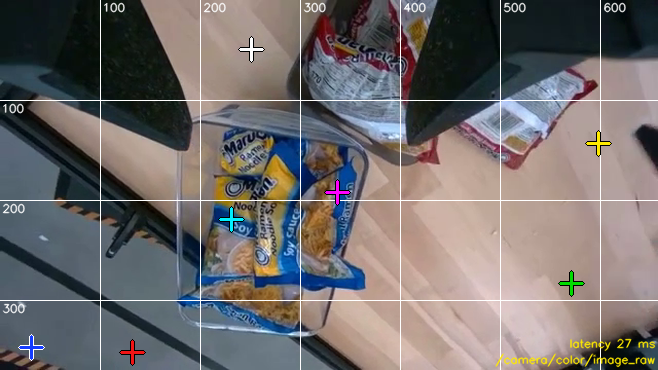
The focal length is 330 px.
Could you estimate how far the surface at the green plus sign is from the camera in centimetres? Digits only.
50.5
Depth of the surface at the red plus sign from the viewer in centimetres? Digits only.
178.1
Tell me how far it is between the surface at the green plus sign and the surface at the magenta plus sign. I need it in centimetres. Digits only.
44.8
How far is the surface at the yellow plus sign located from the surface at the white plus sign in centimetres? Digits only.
41.3
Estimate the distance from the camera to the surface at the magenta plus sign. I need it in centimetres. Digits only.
28.3
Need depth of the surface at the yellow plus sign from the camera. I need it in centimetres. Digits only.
39.5
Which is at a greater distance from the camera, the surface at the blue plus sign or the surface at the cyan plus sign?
surface at the blue plus sign
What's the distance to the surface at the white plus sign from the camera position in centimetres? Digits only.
32.6
